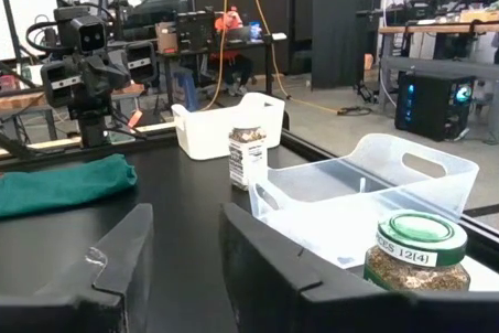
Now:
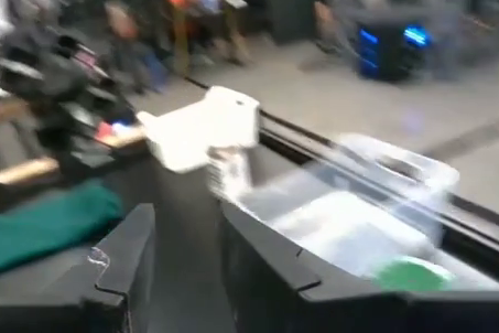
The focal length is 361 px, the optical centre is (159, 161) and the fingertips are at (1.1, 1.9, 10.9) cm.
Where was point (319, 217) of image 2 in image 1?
[334, 212]
